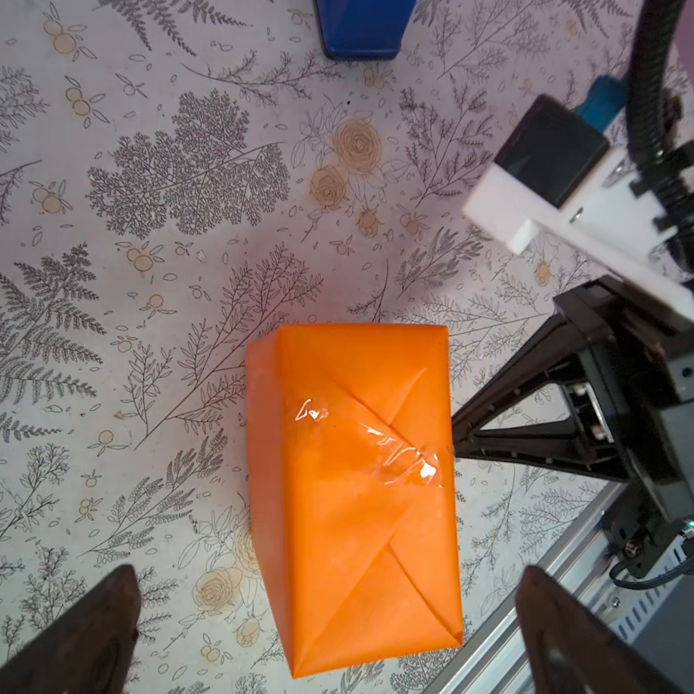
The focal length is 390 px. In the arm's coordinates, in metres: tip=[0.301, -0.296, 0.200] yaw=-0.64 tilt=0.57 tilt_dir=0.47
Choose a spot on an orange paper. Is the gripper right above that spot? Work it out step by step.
Orange paper: at (349, 388)
Where the gripper would land: (285, 511)
Offset right in the picture ≈ 0.024 m
Offset up in the picture ≈ 0.044 m
Picture right, in the arm's axes = (cos(yaw), sin(yaw)) = (cos(-0.64), sin(-0.64)) = (0.802, -0.597)
Picture up, in the arm's axes = (-sin(yaw), cos(yaw)) = (0.597, 0.802)
Move = offset right * picture right + offset up * picture up = 0.024 * (0.802, -0.597) + 0.044 * (0.597, 0.802) = (0.046, 0.021) m
Target = tip + move = (0.301, -0.296) + (0.046, 0.021) = (0.347, -0.275) m
Distance to move = sqrt(0.046^2 + 0.021^2) = 0.051 m
Lined up (within 0.02 m)? 0.051 >= 0.02, so no
